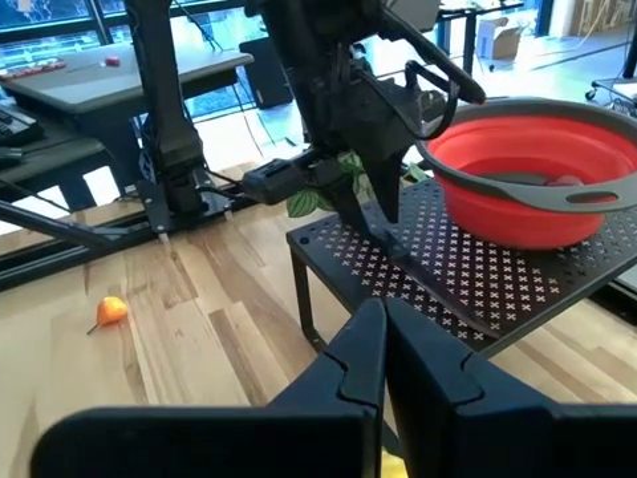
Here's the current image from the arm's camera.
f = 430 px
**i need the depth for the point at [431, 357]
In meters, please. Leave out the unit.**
0.071

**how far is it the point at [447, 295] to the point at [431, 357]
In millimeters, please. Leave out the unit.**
267

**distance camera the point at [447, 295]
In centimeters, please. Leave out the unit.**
32.4

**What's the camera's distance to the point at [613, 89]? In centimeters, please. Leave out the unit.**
302.6

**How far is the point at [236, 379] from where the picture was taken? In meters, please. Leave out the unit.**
0.459

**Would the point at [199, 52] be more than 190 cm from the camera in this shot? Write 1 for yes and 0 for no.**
0

